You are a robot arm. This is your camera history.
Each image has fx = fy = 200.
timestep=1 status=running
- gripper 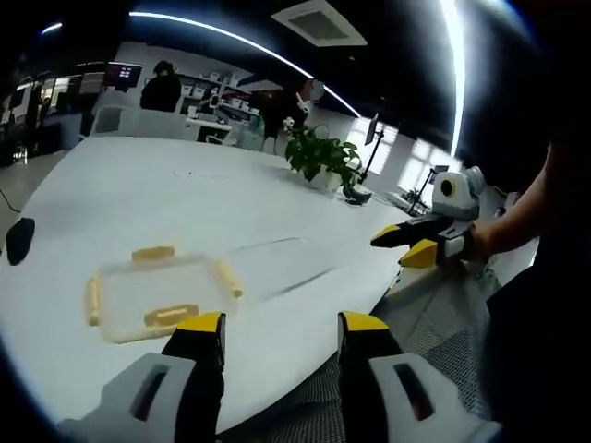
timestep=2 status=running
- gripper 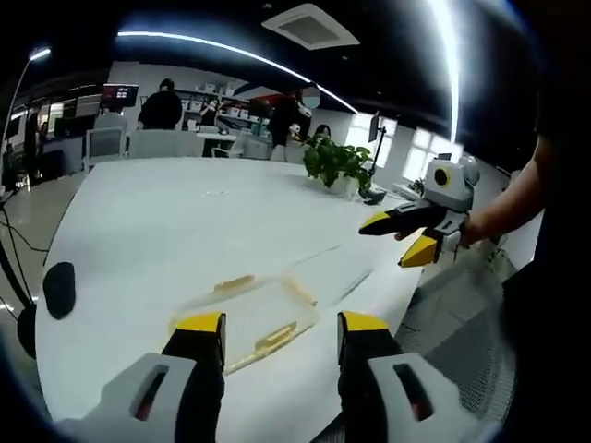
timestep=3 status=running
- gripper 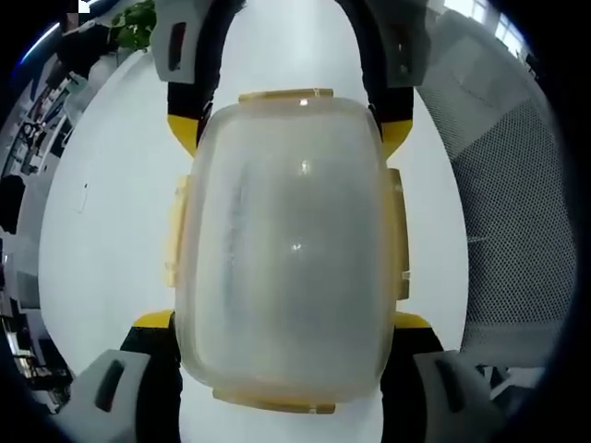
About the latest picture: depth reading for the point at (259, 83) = 0.209 metres.
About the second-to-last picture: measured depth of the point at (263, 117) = 4.437 metres.
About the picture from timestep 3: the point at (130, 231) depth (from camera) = 0.179 metres.
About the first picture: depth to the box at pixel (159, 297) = 0.180 metres.
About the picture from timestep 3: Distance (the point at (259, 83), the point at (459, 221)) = 0.288 metres.
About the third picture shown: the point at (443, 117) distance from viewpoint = 0.180 metres.
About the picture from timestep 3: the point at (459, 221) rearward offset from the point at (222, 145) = 0.022 metres.
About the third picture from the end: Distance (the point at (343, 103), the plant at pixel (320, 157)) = 5.801 metres.
